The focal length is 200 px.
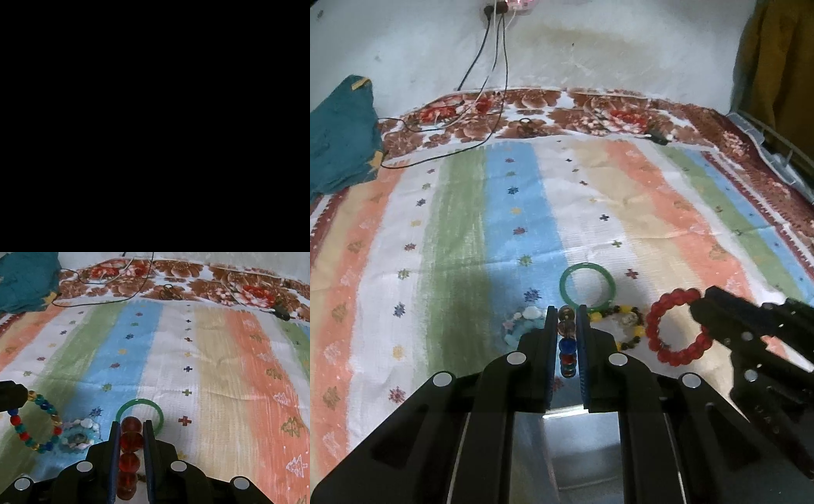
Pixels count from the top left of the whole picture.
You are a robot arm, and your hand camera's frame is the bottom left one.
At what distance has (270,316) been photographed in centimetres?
58.9

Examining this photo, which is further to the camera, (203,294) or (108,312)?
(203,294)

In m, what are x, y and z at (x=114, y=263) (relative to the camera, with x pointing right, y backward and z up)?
(-0.185, -0.855, 0.552)

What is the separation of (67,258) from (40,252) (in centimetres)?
15.6

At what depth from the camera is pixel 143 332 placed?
0.495 metres

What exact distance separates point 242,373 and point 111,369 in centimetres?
25.9

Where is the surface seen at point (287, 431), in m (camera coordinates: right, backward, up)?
(0.221, -0.274, -0.087)

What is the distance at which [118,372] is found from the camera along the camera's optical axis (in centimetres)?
38.4

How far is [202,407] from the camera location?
0.315 metres

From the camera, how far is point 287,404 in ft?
1.039

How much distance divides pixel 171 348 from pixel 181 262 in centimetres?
58.3

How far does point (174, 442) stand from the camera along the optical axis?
273 mm

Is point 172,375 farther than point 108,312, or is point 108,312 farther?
point 108,312

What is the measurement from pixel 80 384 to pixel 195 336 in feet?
0.936

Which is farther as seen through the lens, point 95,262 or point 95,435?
point 95,262

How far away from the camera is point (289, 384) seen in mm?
353

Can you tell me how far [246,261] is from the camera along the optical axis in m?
0.762
